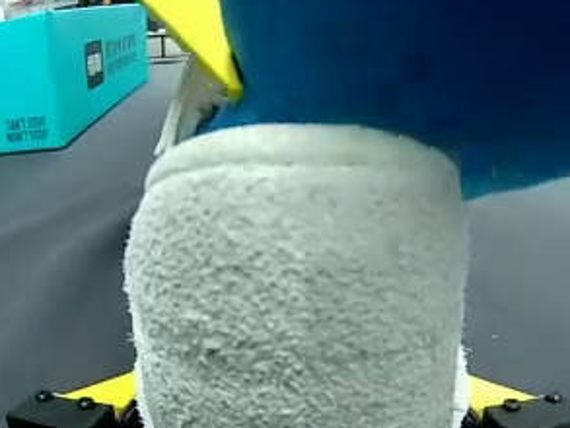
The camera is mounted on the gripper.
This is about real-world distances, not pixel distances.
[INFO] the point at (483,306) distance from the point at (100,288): 7.7 inches
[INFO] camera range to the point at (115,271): 8.1 inches
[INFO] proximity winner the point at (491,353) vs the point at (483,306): the point at (491,353)
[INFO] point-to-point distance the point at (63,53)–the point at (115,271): 10.8 inches
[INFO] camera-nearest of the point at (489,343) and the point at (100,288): the point at (489,343)
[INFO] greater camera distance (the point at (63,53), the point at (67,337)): the point at (63,53)
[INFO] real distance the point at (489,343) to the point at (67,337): 7.6 inches
